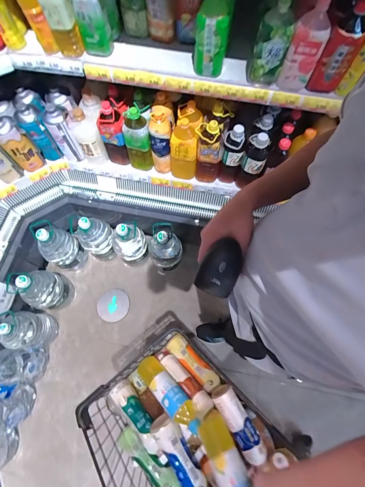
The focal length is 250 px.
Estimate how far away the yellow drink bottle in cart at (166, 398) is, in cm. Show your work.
Edges: (141, 361), (198, 432)
Physical span ≈ 24.3 cm
Span in pixels = √((198 − 141)² + (432 − 361)²) = 91 px
Depth = focal length × physical span ÷ span in pixels = 250 × 24.3 ÷ 91 = 66.8 cm
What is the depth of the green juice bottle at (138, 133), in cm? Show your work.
Edges: (134, 103), (143, 170)
Physical span ≈ 30.4 cm
Span in pixels = √((143 − 134)² + (170 − 103)²) = 68 px
Depth = focal length × physical span ÷ span in pixels = 250 × 30.4 ÷ 68 = 111.8 cm
